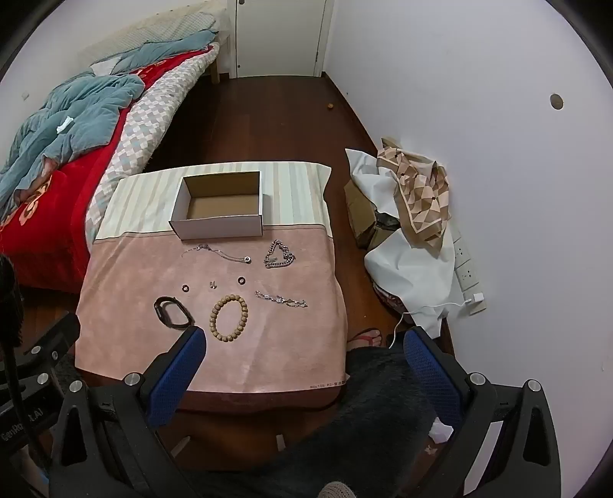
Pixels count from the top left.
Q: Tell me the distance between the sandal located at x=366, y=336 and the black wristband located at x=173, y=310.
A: The distance separating the sandal located at x=366, y=336 and the black wristband located at x=173, y=310 is roughly 66.0 centimeters.
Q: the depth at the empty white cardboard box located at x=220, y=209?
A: From the lens, the empty white cardboard box located at x=220, y=209 is about 49.3 centimeters away.
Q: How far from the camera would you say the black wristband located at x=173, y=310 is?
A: The depth of the black wristband located at x=173, y=310 is 38.4 centimeters.
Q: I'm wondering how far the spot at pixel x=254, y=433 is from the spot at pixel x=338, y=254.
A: A string stretched from the spot at pixel x=338, y=254 to the spot at pixel x=254, y=433 would measure 78.3 centimeters.
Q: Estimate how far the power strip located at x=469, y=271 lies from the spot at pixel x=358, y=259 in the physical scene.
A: Going straight from the spot at pixel x=358, y=259 to the power strip located at x=469, y=271 covers 46.7 centimeters.
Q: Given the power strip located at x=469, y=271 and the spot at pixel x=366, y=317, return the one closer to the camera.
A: Of the power strip located at x=469, y=271 and the spot at pixel x=366, y=317, the camera is closer to the power strip located at x=469, y=271.
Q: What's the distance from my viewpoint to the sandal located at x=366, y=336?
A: Along the camera's viewing axis, the sandal located at x=366, y=336 is 81.0 centimeters out.
